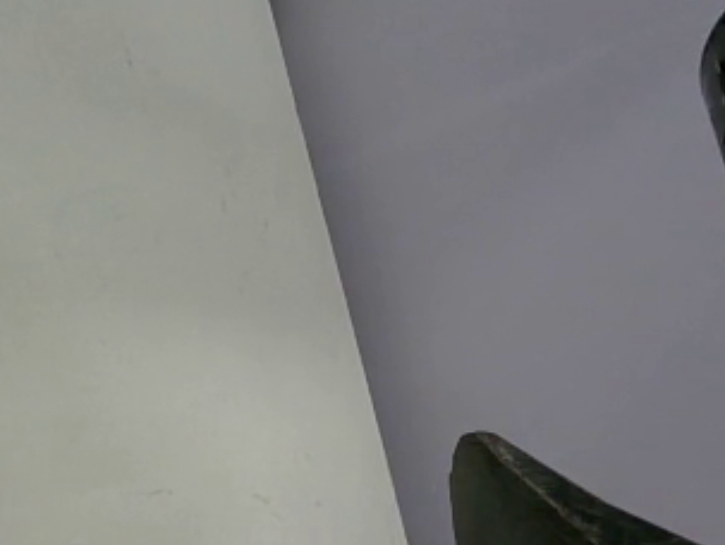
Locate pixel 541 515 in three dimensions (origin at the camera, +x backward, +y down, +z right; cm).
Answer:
(-10.9, 2.8, 2.0)

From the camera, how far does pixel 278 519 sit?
2.131ft

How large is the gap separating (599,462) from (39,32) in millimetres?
579

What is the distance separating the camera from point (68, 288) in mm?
524

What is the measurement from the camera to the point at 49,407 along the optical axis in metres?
0.48

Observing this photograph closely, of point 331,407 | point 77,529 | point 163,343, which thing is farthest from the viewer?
point 331,407

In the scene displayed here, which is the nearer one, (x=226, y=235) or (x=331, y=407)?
(x=226, y=235)

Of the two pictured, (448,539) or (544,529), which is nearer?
(544,529)

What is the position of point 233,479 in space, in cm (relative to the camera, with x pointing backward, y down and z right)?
(-61.5, 13.8, -8.6)

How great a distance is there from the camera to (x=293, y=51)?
100.3 cm

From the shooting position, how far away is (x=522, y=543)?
0.374ft

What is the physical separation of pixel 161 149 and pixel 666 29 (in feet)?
1.51

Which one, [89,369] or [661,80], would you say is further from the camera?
[661,80]

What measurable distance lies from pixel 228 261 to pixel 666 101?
1.346 feet

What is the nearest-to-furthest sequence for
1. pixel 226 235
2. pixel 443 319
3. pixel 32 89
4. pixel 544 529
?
pixel 544 529 < pixel 32 89 < pixel 226 235 < pixel 443 319

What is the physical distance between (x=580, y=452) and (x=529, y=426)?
0.159ft

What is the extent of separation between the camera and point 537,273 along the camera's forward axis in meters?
0.88

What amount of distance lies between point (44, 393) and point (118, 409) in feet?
0.20

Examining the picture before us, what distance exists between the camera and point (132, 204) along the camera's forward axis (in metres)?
0.61

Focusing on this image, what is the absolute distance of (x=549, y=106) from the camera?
89.4 cm

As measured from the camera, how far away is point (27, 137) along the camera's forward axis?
1.754 feet

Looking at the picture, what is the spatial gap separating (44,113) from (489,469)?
49.1cm

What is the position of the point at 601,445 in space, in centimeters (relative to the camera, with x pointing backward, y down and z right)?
(-84.3, 15.2, 20.5)
